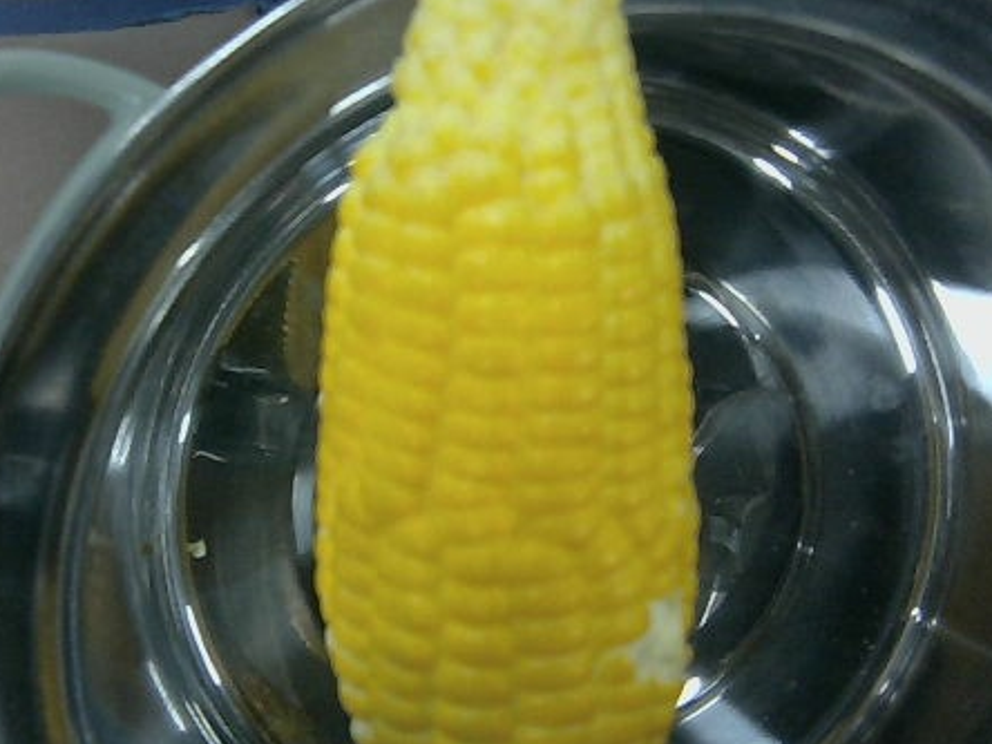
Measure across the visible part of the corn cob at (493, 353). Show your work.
Real size ≈ 4.1 cm
Edge pixels: (323, 349), (685, 359)
Size in pixels = √((685 - 323)² + (359 - 349)²) = 362 px
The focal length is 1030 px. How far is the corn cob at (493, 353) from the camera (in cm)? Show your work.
Depth = focal length × real size / size in pixels = 1030 × 4.1 / 362 = 11.7 cm
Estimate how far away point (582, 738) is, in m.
0.12
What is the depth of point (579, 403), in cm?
11.1
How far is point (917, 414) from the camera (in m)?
0.24
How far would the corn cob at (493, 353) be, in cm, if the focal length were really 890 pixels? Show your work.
Depth = focal length × real size / size in pixels = 890 × 4.1 / 362 = 10.1 cm
